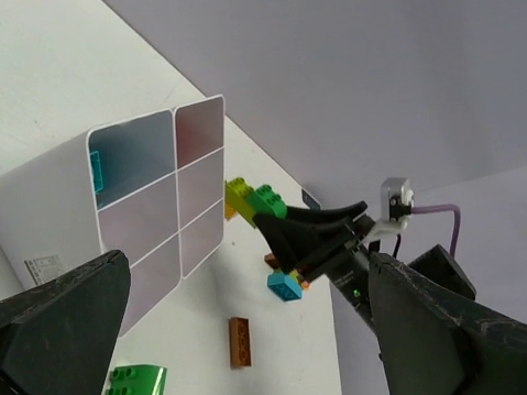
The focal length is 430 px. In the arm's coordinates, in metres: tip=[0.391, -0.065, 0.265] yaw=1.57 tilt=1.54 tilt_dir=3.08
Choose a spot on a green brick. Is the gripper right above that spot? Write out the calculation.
Green brick: at (136, 384)
Spot straight below the gripper: left of the picture
Gap right in the picture ≈ 0.177 m
Gap up in the picture ≈ 0.021 m
Picture right, in the arm's axes = (cos(yaw), sin(yaw)) = (cos(1.57), sin(1.57)) = (0.001, 1.000)
Picture up, in the arm's axes = (-sin(yaw), cos(yaw)) = (-1.000, 0.001)
Move = gap right × picture right + gap up × picture up = 0.177 × (0.001, 1.000) + 0.021 × (-1.000, 0.001) = (-0.021, 0.177) m
New position = tip + move = (0.391, -0.065) + (-0.021, 0.177) = (0.370, 0.112) m
Distance to move = √((-0.021)² + 0.177²) = 0.178 m
Lined up (within 0.02 m)? 0.178 ≥ 0.02, so no
